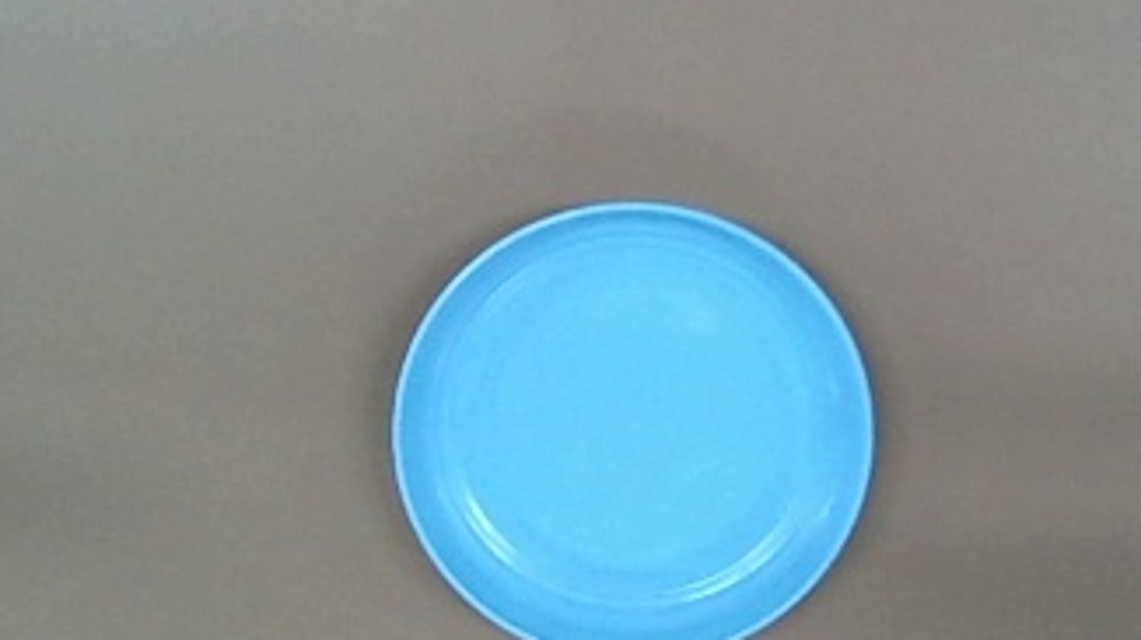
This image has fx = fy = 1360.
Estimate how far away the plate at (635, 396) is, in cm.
56.4
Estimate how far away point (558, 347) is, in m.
0.570
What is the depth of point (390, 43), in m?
0.551
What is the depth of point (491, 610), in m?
0.572
